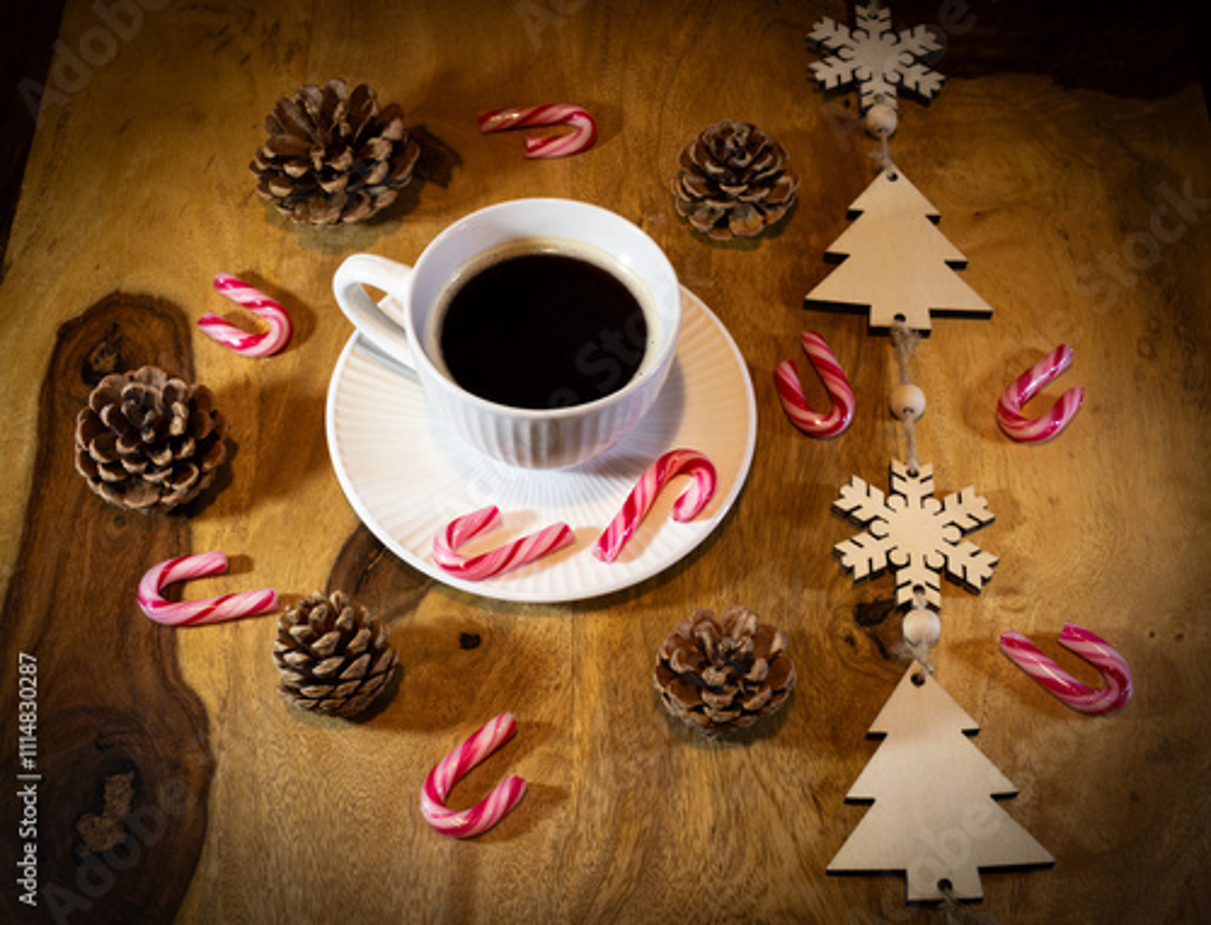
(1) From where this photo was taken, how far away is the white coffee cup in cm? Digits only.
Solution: 55.1
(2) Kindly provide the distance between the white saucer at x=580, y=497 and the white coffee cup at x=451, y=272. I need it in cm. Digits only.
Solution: 8.8
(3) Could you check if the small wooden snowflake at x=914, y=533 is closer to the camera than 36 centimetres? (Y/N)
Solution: N.
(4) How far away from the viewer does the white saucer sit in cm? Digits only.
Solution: 56.2
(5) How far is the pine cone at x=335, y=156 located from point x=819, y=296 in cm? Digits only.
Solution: 18.7
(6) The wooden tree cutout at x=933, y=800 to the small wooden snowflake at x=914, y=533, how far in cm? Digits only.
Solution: 9.4
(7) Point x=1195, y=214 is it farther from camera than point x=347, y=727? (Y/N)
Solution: Y.
